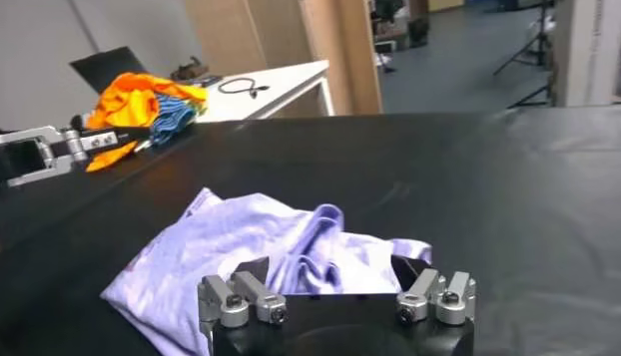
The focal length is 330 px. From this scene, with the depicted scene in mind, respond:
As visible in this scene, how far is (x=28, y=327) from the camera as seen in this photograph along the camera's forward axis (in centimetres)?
36.4

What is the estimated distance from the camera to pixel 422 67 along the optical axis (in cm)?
373.9

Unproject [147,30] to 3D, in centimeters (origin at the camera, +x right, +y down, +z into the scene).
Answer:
(-168.9, -152.6, 343.7)

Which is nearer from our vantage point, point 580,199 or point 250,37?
point 580,199

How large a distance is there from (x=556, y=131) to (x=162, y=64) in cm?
387.4

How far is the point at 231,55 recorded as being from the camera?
2.439m

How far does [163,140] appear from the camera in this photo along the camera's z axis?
87.6cm

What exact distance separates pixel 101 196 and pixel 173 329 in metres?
0.489

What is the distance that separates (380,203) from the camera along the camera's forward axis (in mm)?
388

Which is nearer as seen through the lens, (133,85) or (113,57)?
(133,85)

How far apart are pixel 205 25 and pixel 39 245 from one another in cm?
222.6

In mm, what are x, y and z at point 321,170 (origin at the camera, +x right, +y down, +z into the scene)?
(18, -12, 499)

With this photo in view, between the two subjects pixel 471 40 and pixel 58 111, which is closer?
pixel 58 111

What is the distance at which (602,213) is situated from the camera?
0.286 metres

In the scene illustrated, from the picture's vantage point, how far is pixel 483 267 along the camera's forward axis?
273 millimetres

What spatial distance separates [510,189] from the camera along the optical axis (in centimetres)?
34.6

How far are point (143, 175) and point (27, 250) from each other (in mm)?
232

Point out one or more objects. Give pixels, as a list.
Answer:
- lavender T-shirt (243, 246)
